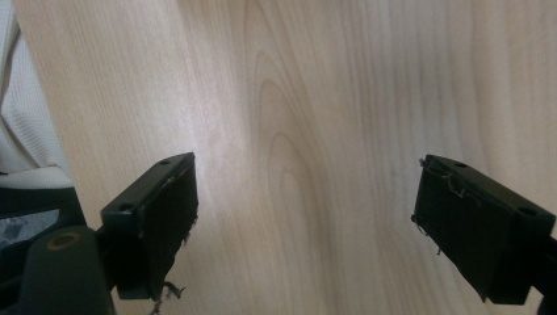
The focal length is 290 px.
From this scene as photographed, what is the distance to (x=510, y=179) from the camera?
165 millimetres

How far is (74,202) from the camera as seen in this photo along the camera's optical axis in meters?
0.332

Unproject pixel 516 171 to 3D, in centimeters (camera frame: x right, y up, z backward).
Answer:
(13.9, -0.8, -16.5)

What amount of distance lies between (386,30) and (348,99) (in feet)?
0.134

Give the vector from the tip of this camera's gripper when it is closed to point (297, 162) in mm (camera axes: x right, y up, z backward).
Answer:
(2, 4, -52)

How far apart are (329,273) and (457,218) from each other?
0.114 metres

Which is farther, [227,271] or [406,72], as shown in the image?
[227,271]

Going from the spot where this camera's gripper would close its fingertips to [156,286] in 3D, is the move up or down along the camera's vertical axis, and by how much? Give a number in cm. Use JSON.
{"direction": "down", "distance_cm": 2.6}

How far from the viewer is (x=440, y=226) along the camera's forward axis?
0.086 metres

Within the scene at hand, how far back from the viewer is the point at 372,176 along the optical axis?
0.544 feet

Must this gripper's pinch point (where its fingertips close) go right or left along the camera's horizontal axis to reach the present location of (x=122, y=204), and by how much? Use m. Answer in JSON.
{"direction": "left", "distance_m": 0.044}

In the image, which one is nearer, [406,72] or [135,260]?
[135,260]

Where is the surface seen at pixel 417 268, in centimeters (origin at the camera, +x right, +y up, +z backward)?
(8.6, -6.9, -17.5)

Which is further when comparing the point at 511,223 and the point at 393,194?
the point at 393,194

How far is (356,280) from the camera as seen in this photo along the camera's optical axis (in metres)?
0.177

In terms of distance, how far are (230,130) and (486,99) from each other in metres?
0.144

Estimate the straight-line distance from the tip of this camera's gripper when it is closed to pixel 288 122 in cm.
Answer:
5.5

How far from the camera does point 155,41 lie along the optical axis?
0.508 ft

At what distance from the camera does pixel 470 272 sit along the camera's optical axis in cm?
7.5

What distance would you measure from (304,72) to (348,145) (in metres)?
0.048

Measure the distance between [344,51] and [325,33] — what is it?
0.014 meters

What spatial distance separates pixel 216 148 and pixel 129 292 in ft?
0.338

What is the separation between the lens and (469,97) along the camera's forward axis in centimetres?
15.8

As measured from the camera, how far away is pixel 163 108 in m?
0.161

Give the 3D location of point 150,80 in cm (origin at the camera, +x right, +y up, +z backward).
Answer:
(-7.1, 4.3, -15.8)
